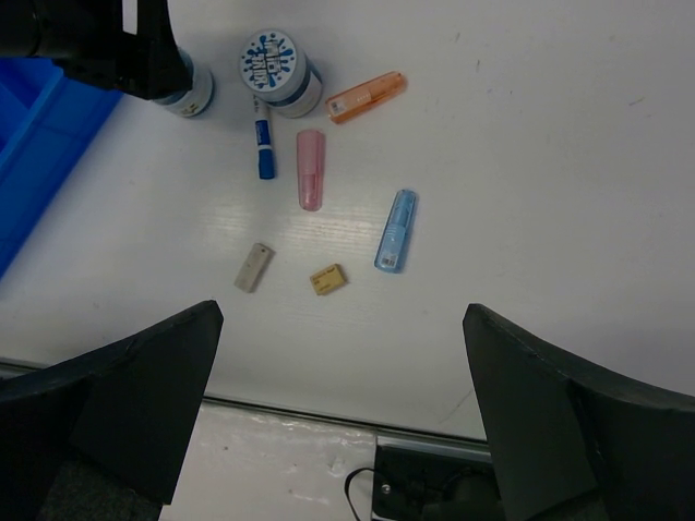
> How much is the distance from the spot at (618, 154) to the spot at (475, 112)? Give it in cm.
Best guess: 13.6 centimetres.
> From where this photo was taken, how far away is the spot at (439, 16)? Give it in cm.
I'd estimate 42.7 centimetres.
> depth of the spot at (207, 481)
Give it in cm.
Approximately 49.1 centimetres.
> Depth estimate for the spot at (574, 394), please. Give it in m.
Roughly 0.074 metres.
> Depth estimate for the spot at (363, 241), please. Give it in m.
Depth: 0.447 metres.
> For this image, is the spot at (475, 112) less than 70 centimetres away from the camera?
Yep.
